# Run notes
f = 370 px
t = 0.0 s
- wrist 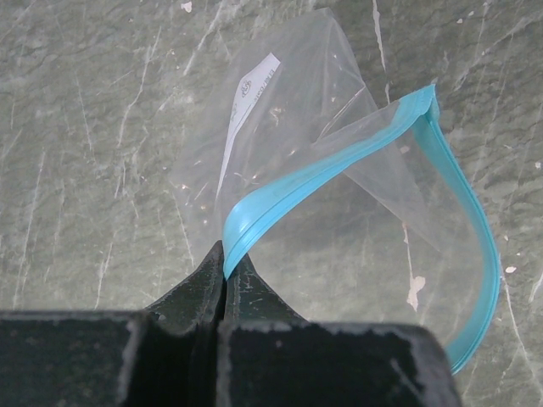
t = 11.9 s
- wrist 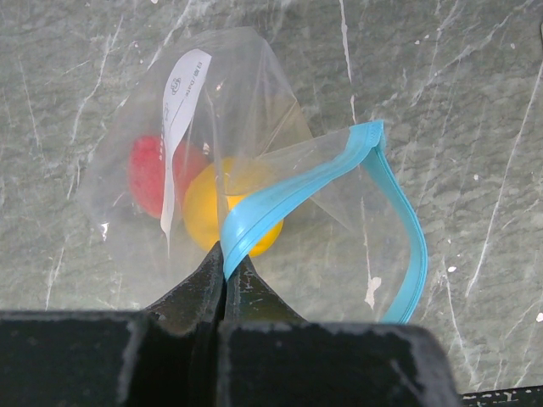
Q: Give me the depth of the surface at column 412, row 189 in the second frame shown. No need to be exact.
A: ~15 in
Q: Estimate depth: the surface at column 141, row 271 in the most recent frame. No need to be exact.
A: ~14 in
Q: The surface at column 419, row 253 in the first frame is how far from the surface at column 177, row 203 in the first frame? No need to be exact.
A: ~10 in
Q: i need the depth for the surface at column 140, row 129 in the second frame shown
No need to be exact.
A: ~14 in
